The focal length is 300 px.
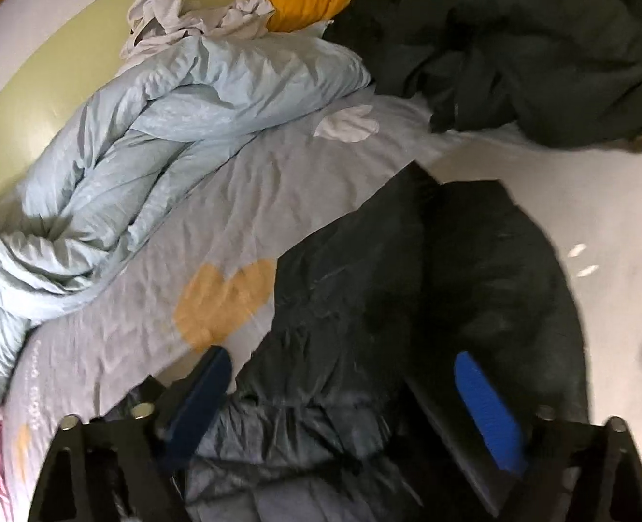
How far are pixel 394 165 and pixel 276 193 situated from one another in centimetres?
15.5

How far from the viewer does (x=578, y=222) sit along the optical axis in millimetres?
190

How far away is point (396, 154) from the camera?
1.141 ft

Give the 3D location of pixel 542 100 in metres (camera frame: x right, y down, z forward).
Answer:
(0.218, -0.164, 0.205)

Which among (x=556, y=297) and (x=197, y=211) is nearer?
(x=556, y=297)

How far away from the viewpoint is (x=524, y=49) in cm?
17.5

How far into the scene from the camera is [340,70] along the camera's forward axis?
486 mm

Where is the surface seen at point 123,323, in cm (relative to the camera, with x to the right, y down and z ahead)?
(-27.2, 8.3, 33.8)

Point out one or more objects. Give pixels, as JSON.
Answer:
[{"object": "black jacket", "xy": [391, 330]}]

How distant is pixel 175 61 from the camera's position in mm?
357

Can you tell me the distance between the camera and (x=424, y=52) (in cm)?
28.9

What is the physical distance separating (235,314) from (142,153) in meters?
0.352

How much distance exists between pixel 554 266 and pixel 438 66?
0.281m

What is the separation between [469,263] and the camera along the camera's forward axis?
0.560 ft

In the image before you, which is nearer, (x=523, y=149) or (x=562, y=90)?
(x=562, y=90)

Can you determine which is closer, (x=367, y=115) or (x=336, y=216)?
(x=336, y=216)

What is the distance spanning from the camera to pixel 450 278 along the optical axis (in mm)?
167

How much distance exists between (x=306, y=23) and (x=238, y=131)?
14.87 inches
